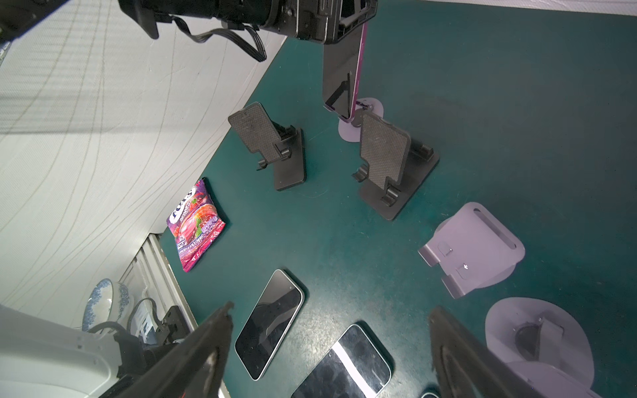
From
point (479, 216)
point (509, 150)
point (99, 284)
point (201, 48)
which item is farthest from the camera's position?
point (99, 284)

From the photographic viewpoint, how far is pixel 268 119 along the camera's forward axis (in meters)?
0.355

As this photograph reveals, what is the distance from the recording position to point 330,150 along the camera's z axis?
410 mm

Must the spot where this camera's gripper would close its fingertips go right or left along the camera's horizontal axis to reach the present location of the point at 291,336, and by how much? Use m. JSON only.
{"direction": "left", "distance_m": 0.059}

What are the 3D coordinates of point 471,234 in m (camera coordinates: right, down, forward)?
(0.134, 0.038, 0.214)

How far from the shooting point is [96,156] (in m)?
0.446

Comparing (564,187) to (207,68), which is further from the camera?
(207,68)

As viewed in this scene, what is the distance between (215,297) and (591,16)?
0.709 m

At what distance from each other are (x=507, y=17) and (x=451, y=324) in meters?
0.448

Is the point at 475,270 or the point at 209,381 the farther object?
the point at 475,270

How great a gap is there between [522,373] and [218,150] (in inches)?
24.87

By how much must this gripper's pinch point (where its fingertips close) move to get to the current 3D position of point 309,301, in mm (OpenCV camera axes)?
(-30, 109, 253)

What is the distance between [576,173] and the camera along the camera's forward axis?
251 mm

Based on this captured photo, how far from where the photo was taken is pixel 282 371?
13.21 inches

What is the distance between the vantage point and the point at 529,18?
12.67 inches

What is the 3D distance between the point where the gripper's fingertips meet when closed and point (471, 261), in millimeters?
187

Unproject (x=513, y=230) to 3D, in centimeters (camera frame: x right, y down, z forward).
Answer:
(21.4, 4.1, 26.2)

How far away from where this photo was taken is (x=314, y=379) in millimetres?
309

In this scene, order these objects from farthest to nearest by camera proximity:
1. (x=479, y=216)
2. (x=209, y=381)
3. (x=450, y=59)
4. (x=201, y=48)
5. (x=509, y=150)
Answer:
(x=201, y=48)
(x=450, y=59)
(x=509, y=150)
(x=479, y=216)
(x=209, y=381)

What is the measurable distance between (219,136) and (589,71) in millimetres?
697

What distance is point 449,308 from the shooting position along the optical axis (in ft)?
0.879

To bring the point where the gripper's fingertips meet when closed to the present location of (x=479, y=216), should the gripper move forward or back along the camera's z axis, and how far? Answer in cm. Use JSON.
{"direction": "forward", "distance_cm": 11.0}

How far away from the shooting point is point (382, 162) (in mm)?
270

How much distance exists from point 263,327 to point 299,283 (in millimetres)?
92

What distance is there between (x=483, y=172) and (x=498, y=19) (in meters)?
0.237

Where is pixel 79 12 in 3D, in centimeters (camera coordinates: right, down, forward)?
(-39.3, -26.3, 35.0)

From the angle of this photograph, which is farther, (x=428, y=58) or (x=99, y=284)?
(x=99, y=284)
